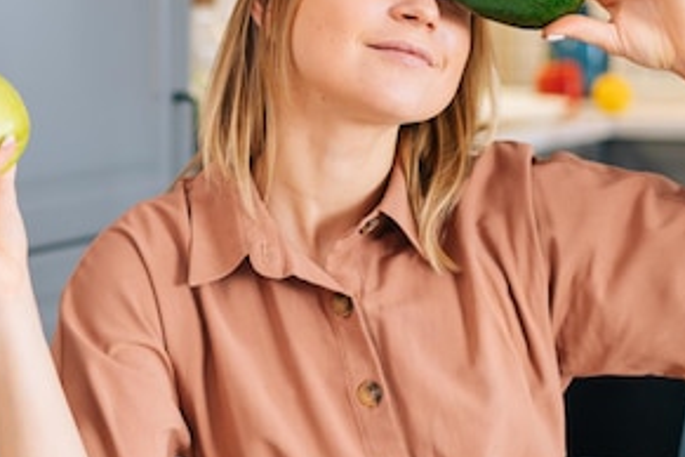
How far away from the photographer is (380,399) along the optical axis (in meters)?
1.75

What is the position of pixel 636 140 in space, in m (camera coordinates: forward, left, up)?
(4.12, -0.60, 0.18)

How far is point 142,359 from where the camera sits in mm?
1706

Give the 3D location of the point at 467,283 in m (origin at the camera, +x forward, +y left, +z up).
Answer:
(1.80, -0.11, -0.05)

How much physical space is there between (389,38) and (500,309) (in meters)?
0.27

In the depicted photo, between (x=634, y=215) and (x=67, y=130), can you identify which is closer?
(x=634, y=215)

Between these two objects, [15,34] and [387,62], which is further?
[15,34]

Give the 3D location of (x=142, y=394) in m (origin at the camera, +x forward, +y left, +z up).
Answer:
(1.69, 0.17, -0.14)

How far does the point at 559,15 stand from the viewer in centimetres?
175

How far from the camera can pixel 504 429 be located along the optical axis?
178cm

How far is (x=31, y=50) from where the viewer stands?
8.60 ft

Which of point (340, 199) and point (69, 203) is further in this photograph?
point (69, 203)

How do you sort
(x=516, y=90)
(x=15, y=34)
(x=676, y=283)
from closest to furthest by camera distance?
1. (x=676, y=283)
2. (x=15, y=34)
3. (x=516, y=90)

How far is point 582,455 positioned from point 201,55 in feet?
6.84

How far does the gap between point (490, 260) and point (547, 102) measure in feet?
9.39

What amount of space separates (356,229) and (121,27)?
43.1 inches

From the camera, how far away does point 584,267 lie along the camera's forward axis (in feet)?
6.01

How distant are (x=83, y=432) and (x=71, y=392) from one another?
38mm

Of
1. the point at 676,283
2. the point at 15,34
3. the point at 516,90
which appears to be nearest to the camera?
the point at 676,283

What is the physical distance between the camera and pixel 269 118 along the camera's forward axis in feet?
6.11

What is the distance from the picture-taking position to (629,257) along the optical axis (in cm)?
182

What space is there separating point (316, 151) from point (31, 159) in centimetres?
88

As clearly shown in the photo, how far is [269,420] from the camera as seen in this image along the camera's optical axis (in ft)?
5.69
